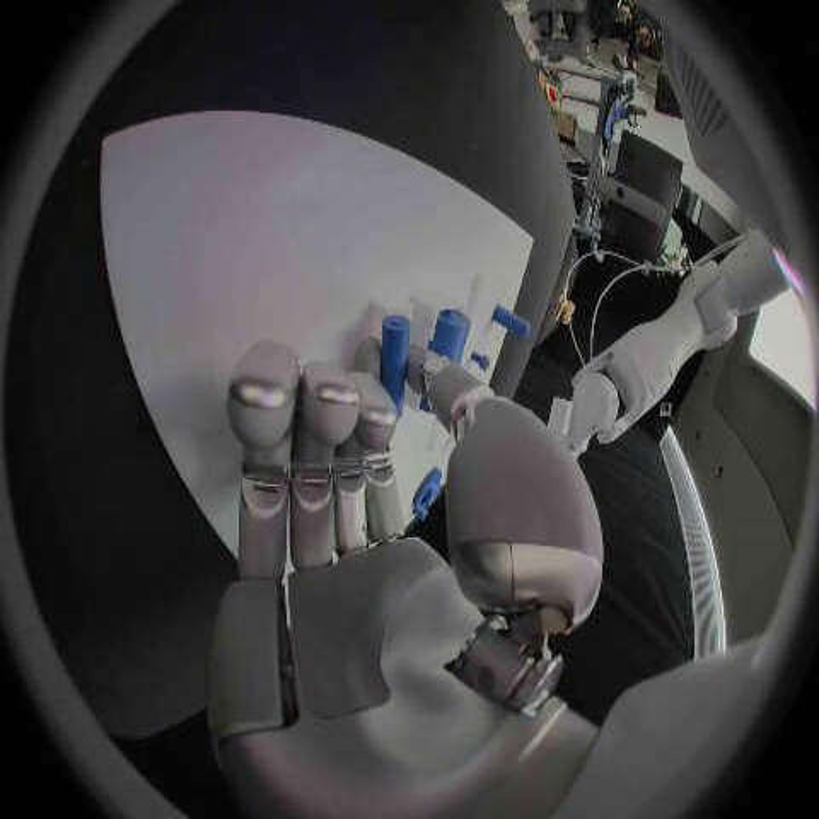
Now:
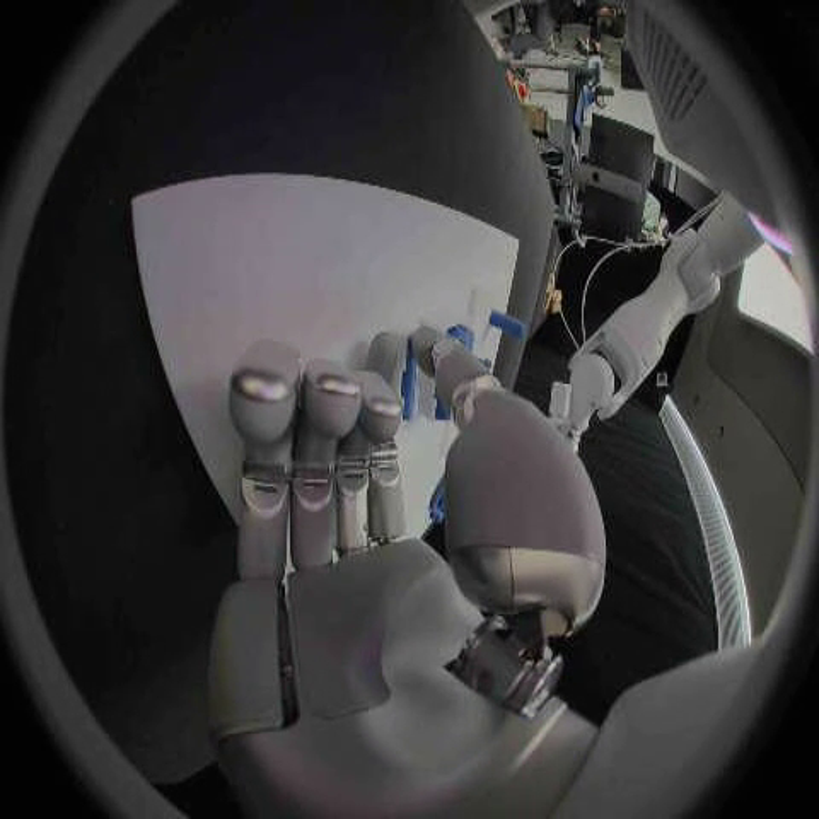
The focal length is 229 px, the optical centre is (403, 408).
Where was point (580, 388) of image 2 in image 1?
[582, 407]
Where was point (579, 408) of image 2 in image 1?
[579, 428]
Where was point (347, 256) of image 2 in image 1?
[328, 215]
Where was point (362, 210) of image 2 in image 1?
[350, 167]
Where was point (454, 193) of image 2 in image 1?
[464, 169]
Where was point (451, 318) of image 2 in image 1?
[449, 302]
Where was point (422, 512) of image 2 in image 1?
[406, 506]
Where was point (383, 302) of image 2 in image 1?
[369, 273]
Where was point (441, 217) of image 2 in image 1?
[445, 191]
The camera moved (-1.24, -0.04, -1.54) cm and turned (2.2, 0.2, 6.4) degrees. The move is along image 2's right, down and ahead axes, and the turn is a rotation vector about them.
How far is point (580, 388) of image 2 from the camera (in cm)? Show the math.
Match in image 1: (582, 407)
Lens distortion: too large to triangulate
Depth by eye ~ 32.8 cm
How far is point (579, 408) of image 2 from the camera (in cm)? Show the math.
Match in image 1: (579, 428)
Lens distortion: too large to triangulate
Depth by eye ~ 33.3 cm
